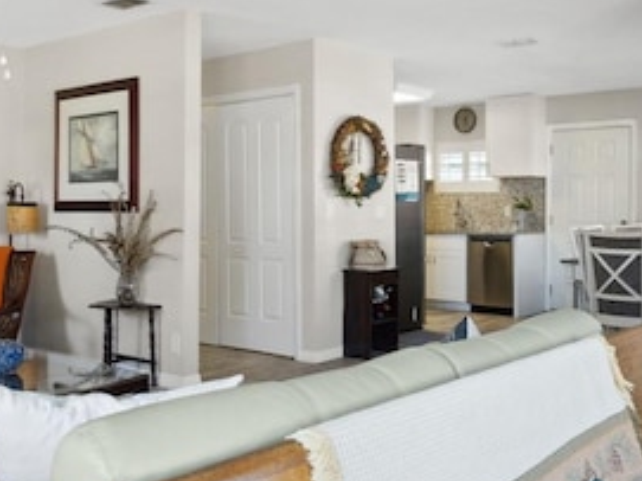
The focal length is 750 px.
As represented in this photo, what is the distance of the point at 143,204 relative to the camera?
206 inches

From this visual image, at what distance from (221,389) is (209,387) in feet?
0.44

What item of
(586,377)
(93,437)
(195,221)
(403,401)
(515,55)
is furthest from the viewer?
(515,55)

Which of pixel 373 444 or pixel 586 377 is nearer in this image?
pixel 373 444

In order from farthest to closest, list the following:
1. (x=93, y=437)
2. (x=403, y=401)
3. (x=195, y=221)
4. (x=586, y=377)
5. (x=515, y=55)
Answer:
(x=515, y=55) > (x=195, y=221) > (x=586, y=377) > (x=403, y=401) > (x=93, y=437)

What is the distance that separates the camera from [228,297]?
20.6 feet

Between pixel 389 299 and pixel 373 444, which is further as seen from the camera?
pixel 389 299

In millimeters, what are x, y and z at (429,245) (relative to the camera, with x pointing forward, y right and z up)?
(8613, 1285, -51)

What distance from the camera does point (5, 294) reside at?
211 inches

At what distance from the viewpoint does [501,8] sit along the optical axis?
4.55m

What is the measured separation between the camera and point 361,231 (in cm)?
594

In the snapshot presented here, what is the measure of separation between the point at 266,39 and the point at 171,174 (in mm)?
1328

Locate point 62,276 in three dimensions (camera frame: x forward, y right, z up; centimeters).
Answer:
(589, -186, -25)

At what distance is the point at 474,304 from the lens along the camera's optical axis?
8.25 meters

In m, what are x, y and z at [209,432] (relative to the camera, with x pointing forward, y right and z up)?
(1.05, -0.14, -0.26)

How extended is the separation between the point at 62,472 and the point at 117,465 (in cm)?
12

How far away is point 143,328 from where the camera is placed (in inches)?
207

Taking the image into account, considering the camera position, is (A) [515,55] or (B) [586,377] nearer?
(B) [586,377]

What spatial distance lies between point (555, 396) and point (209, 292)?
507 centimetres

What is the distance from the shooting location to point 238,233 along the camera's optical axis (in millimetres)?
6181

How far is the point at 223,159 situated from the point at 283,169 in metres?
0.71

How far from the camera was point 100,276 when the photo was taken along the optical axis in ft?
18.1

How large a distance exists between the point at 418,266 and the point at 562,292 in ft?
7.36
